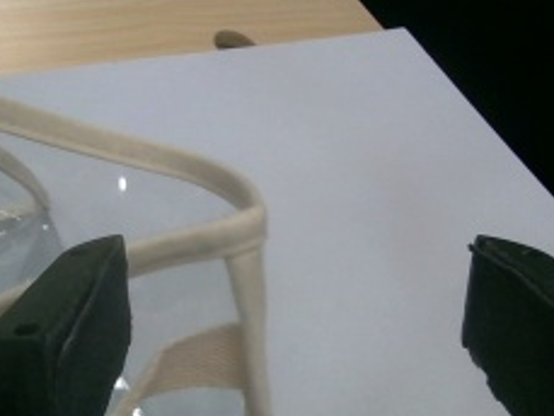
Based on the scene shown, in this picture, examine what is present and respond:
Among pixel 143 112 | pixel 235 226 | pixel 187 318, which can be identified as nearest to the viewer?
pixel 235 226

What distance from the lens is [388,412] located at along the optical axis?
341 millimetres

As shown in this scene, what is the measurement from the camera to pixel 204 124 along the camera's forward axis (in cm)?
40.7

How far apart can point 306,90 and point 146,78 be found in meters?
0.15

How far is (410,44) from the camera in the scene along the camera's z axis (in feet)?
2.10

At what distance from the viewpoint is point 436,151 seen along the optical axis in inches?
21.30

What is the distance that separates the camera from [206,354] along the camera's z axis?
150mm

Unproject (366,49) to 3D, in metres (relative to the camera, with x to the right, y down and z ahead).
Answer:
(0.096, -0.171, 0.586)

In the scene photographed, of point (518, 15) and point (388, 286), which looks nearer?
point (388, 286)

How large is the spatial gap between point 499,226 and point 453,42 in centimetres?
69.6

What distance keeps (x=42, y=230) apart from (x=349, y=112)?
0.31 meters

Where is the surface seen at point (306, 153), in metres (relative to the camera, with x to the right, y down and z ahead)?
(0.023, -0.045, 0.445)

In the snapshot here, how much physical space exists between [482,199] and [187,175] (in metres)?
0.41

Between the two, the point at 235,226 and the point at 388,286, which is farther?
the point at 388,286

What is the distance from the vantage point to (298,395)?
31.8 cm

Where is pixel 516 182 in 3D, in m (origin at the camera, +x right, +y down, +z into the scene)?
(0.254, -0.026, 0.576)

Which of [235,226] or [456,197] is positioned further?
[456,197]

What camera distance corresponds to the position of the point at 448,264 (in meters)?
0.45

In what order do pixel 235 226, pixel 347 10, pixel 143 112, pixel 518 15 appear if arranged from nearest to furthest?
1. pixel 235 226
2. pixel 143 112
3. pixel 347 10
4. pixel 518 15

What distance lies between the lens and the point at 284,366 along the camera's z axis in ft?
1.06

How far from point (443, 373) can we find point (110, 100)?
31.2cm

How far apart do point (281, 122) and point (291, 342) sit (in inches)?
7.76

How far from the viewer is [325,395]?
1.071 feet
